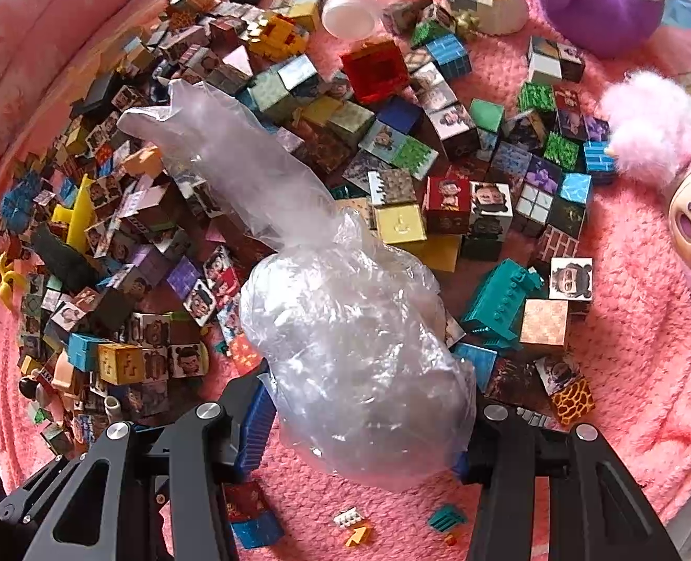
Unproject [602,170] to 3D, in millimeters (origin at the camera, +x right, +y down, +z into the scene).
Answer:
(148, -63, 135)

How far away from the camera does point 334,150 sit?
175 millimetres

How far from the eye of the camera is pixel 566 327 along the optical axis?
0.113 meters

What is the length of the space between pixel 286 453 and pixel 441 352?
0.429 ft

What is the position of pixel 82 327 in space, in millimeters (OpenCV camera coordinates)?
(-177, 33, 163)

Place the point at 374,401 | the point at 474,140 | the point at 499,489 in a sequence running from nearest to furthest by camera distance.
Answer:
the point at 499,489
the point at 374,401
the point at 474,140

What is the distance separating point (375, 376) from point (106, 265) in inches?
8.26

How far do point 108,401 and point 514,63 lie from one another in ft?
1.165

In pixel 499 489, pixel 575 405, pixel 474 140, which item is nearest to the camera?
pixel 499 489

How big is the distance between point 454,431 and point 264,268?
6.5cm

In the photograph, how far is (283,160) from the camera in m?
0.089

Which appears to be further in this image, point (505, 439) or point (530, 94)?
point (530, 94)

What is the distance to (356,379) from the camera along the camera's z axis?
7.4 centimetres

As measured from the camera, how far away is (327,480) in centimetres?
15.4

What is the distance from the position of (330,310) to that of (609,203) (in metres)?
0.178

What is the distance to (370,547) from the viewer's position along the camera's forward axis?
141 mm

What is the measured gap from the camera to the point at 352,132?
167 millimetres

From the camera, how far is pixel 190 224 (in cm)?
18.5

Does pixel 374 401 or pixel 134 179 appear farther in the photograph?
pixel 134 179

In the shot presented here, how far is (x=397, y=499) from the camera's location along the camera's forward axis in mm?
146

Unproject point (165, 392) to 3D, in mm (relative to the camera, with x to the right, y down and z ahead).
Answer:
(-111, 70, 169)

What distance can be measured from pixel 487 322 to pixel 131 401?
7.97 inches

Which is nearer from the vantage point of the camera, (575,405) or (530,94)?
(575,405)
